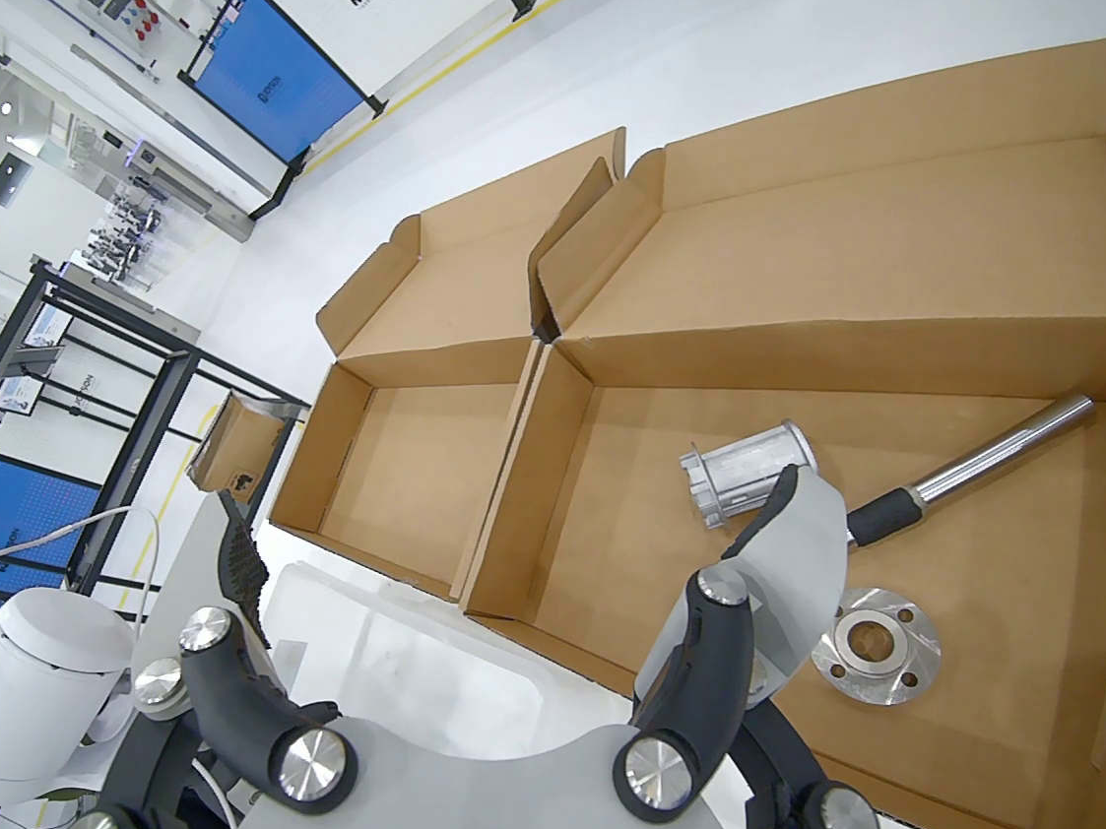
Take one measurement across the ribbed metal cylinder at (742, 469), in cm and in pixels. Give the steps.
True size: about 6.8 cm
Edges: (691, 495), (806, 438)
Apparent size = sqrt((806 - 691)^2 + (495 - 438)^2) = 128 px
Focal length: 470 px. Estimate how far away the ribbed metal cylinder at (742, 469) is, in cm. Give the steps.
Distance = focal length * true size / apparent size = 470 * 6.8 / 128 = 25.0 cm
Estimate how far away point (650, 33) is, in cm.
167.4
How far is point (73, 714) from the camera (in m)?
0.248
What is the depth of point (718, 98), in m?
1.345
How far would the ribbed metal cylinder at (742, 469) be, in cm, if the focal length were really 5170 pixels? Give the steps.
Distance = focal length * true size / apparent size = 5170 * 6.8 / 128 = 274.7 cm
